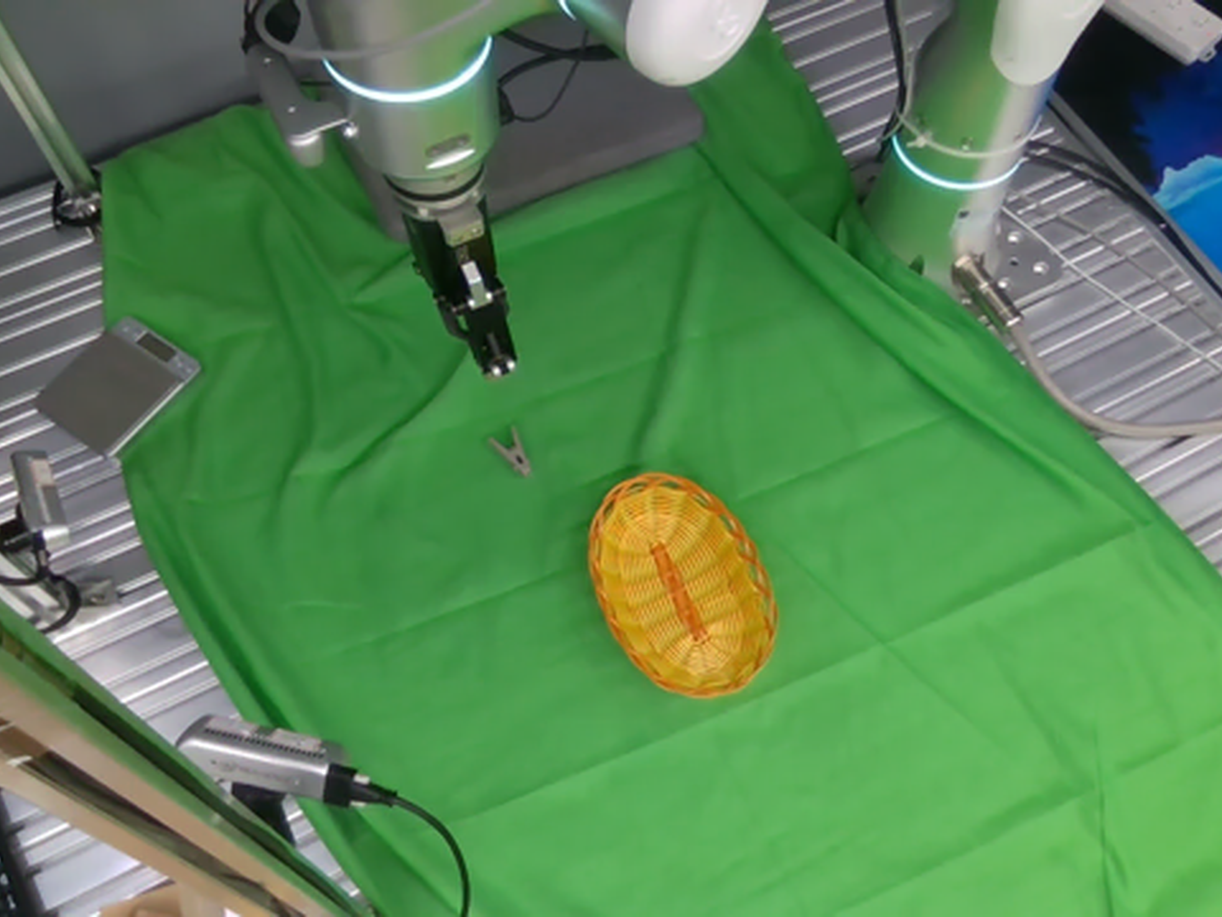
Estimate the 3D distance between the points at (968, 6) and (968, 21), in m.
0.015
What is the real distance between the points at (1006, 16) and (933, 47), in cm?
10.7
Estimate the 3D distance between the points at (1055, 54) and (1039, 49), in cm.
3.1
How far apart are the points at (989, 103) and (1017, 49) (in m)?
0.067
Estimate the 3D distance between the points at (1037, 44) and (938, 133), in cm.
12.7
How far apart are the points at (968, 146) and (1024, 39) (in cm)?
13.1
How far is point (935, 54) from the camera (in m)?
0.992
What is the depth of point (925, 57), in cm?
100.9
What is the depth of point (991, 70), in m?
0.957
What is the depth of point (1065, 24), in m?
0.922
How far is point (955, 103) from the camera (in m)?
1.001
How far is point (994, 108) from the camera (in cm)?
99.4
